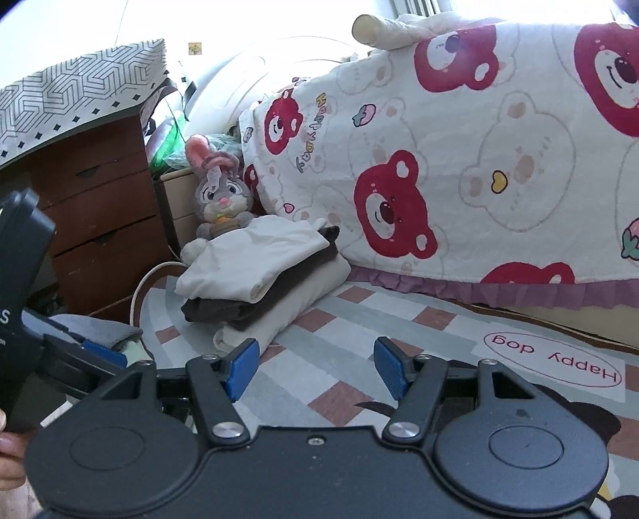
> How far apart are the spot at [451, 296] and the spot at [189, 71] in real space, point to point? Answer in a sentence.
The spot at [451, 296] and the spot at [189, 71] are 1521 mm apart.
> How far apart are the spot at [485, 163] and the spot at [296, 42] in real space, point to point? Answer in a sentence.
The spot at [485, 163] and the spot at [296, 42] are 1493 mm apart.
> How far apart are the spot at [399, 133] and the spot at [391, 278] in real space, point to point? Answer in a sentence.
The spot at [399, 133] and the spot at [391, 278] are 339 mm apart.
